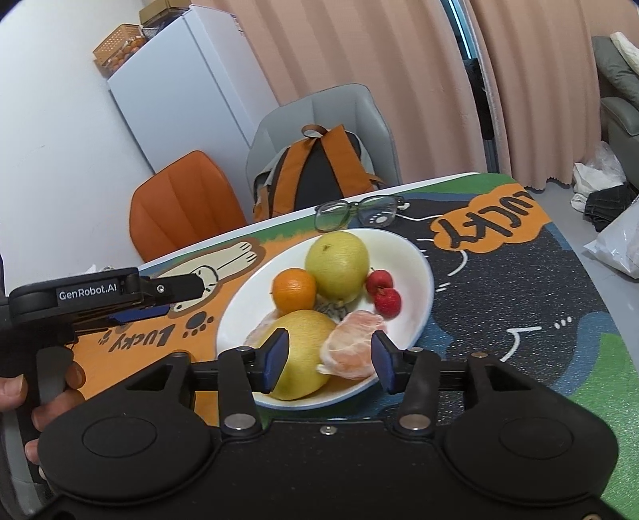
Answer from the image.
Query: The surface at x=143, y=176 closer than 300 centimetres to the lens? Write 1 for yes and 0 for no.
Result: 1
Query: How far from the camera would you say the mandarin at x=293, y=291 is (cm)?
Result: 23.8
Query: What's the depth of the white plate at x=419, y=256 in this frame (cm)?
Result: 24.9
Query: Checking: how far is the big green-yellow pomelo at x=338, y=265 from my camera right now (cm)?
Result: 25.8
Query: Compare the surface at x=281, y=27 with the surface at x=441, y=153: which one is closer to the camera?
Result: surface at x=281, y=27
Query: Estimate the distance from the camera to the surface at x=297, y=149. Measure in cm.
Result: 76.1
Query: Please report the distance between the lens and the surface at x=371, y=89. Measure in cm.
Result: 125.7
Query: is the surface at x=431, y=117 nearer to camera compared to the surface at x=77, y=254
Write 1 for yes and 0 for no.
Result: 0
